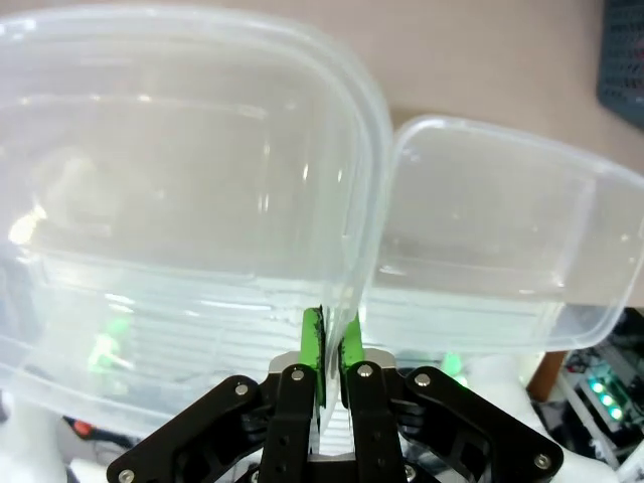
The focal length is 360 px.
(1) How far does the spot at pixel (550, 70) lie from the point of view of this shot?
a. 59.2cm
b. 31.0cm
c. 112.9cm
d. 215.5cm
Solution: b.
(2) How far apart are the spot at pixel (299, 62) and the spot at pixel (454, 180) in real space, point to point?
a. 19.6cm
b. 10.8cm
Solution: a.
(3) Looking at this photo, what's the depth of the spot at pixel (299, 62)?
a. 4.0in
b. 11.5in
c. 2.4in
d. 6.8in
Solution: b.
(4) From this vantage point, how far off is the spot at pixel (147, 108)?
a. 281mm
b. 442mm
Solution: a.
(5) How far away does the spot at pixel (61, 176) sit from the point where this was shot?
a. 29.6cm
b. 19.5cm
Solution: a.
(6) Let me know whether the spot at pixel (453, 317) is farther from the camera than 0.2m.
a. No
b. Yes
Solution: b.
